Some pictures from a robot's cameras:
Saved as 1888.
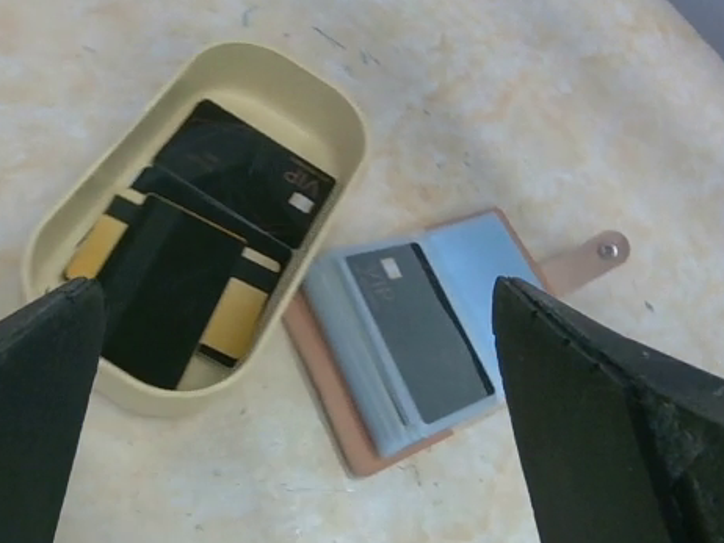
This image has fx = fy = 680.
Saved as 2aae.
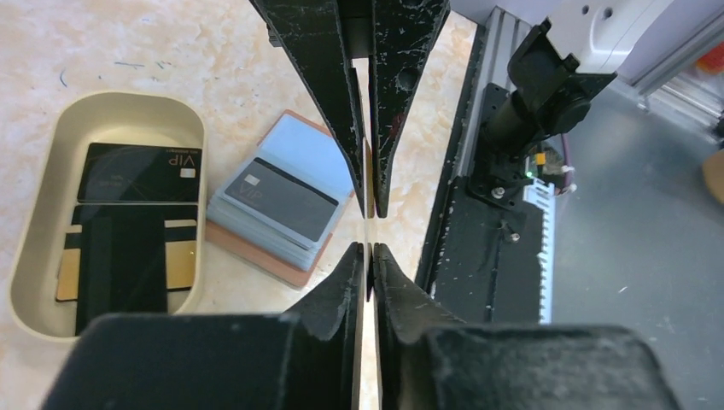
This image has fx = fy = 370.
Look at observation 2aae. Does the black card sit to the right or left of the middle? left
